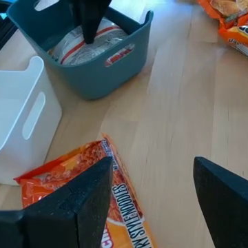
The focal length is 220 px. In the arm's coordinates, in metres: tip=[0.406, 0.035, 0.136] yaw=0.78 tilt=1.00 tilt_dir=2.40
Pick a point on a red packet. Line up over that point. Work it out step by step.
Red packet: pixel (67, 167)
Spot straight below the gripper: (154, 231)
Offset right in the picture ≈ -0.088 m
Offset up in the picture ≈ 0.059 m
Picture right, in the arm's axes = (cos(yaw), sin(yaw)) = (cos(0.78), sin(0.78)) = (0.711, 0.703)
Picture up, in the arm's axes = (-sin(yaw), cos(yaw)) = (-0.703, 0.711)
Move = offset right × picture right + offset up × picture up = -0.088 × (0.711, 0.703) + 0.059 × (-0.703, 0.711) = (-0.104, -0.020) m
Goal = tip + move = (0.406, 0.035) + (-0.104, -0.020) = (0.302, 0.015) m
Length of the move = √((-0.104)² + (-0.020)²) = 0.106 m
Already lined up (within 0.02 m)? 0.106 ≥ 0.02, so no
